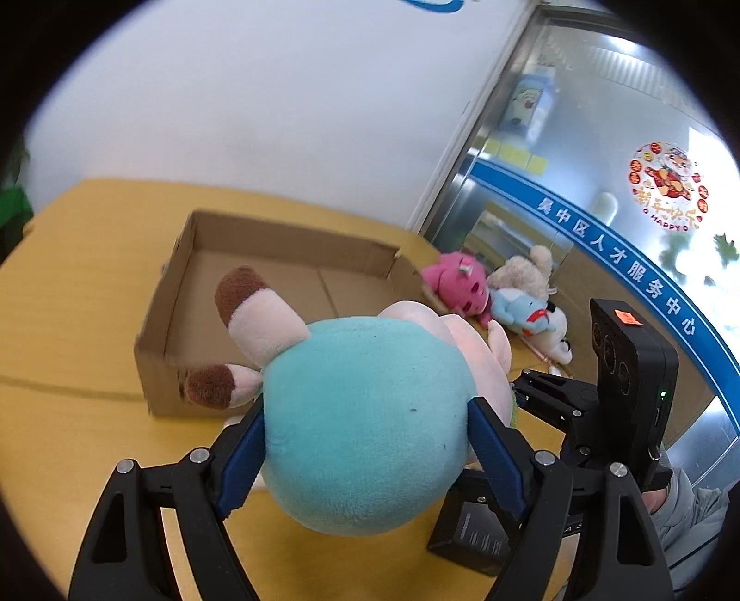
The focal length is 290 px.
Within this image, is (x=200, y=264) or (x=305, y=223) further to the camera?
(x=305, y=223)

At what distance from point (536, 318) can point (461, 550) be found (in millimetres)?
563

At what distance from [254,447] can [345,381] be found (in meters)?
0.042

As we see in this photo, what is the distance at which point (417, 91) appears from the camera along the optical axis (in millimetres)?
761

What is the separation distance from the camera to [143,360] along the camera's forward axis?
0.526 ft

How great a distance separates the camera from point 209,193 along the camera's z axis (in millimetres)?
658

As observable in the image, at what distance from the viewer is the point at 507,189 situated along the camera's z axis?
0.892 m

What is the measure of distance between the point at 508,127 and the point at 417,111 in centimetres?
38.6

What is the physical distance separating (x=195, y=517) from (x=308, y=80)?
3.191 feet

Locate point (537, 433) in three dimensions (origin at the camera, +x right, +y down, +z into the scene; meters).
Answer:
(0.297, 0.208, 0.417)

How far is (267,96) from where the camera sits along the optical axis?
606mm

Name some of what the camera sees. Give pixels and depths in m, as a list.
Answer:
- pink plush (463, 282): 0.622 m
- big plush toy (370, 379): 0.099 m
- open cardboard box (287, 241): 0.475 m

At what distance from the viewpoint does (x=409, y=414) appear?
9.6 cm

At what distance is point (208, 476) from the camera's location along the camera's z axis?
0.212 ft

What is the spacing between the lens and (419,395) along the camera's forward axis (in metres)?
0.100

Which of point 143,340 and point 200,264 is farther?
point 200,264

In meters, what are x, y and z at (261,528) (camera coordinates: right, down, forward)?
(-0.090, 0.170, 0.169)

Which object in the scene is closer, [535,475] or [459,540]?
[535,475]
